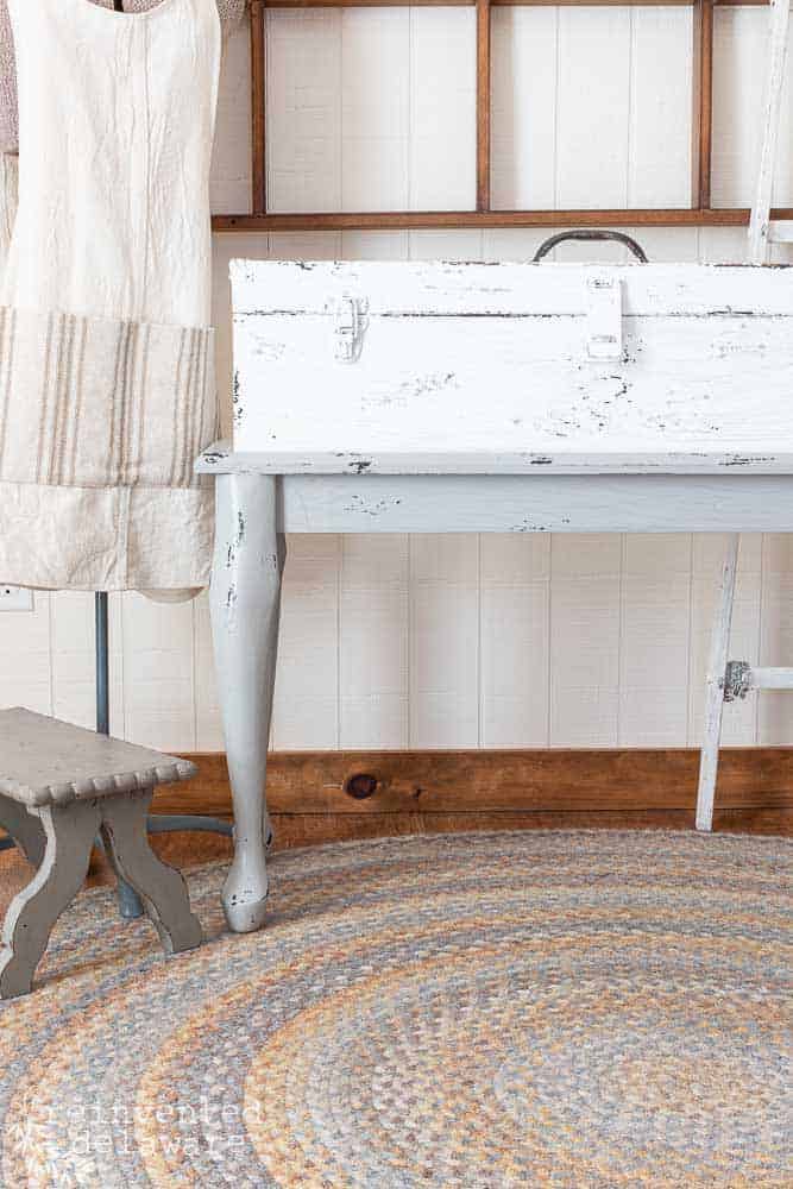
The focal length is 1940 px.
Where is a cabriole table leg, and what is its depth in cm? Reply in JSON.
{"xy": [246, 671], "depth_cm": 278.2}
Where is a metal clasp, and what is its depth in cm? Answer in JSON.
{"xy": [604, 318], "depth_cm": 275.2}
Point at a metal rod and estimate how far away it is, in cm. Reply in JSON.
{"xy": [102, 664], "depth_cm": 304.1}
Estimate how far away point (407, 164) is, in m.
3.393
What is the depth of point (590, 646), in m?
3.509
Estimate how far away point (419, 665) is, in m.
3.497
